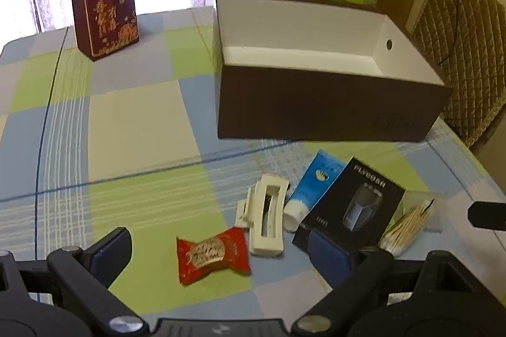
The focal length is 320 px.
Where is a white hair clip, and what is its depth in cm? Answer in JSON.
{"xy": [266, 217], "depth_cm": 30.9}
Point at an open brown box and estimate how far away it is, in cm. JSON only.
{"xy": [322, 81], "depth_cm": 33.9}
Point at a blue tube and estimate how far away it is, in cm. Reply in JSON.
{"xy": [314, 187], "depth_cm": 35.0}
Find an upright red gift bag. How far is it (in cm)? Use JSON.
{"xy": [105, 10], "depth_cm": 44.1}
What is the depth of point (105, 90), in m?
0.456
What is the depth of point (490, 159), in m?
0.760
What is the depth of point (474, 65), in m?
0.683
